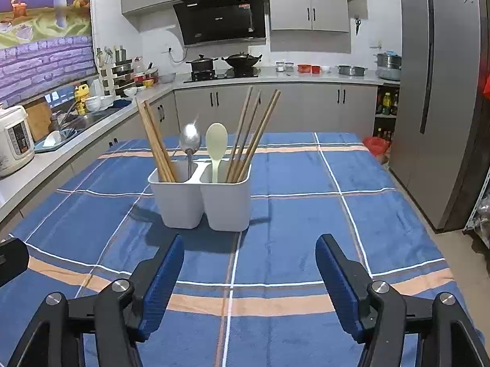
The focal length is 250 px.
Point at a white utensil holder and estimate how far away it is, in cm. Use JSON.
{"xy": [227, 201], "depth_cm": 34.6}
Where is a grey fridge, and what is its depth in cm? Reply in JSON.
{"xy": [428, 131], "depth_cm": 134.5}
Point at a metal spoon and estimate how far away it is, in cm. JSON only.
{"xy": [189, 136], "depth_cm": 39.8}
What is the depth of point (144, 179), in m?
0.540
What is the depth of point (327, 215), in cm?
40.0
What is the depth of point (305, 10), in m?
1.968
